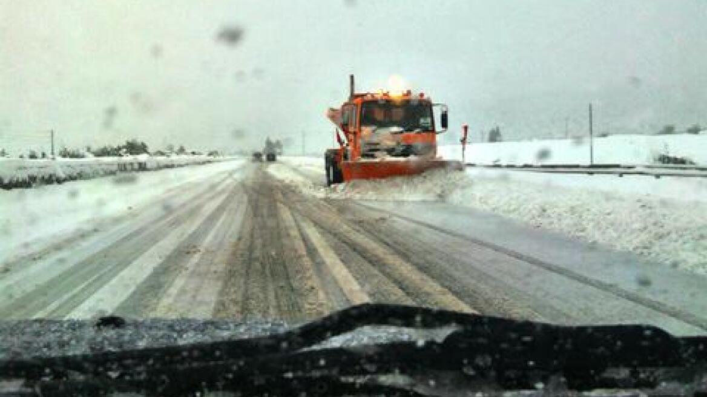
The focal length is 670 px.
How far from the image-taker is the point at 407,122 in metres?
20.9

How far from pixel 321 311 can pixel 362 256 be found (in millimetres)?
3090

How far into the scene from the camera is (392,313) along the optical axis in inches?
86.8

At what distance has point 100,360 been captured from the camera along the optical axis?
6.97ft

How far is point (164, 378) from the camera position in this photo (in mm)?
1992

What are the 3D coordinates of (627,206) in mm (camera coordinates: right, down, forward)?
(4926, 136, 12133)

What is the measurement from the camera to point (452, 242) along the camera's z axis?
977 centimetres

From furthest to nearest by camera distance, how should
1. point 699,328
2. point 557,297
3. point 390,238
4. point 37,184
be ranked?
point 37,184 → point 390,238 → point 557,297 → point 699,328

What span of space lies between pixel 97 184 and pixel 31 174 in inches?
157

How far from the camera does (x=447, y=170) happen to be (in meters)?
19.8

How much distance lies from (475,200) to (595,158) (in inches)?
1629

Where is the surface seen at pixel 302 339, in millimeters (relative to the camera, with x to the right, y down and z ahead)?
(-163, 450, 2148)

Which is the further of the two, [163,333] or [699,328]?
[699,328]

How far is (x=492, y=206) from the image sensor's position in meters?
15.5

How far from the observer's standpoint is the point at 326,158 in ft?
84.6

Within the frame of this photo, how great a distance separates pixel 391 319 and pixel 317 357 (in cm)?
28

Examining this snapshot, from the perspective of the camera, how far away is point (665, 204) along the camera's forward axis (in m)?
12.0

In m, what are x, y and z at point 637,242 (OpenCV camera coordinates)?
(3.83, 0.60, 9.10)

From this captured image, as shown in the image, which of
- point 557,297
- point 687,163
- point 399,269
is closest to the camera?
point 557,297

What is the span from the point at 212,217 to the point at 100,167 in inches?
1254

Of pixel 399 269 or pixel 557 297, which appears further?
pixel 399 269

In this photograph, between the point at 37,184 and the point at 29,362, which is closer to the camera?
the point at 29,362

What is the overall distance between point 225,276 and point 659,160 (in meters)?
43.6
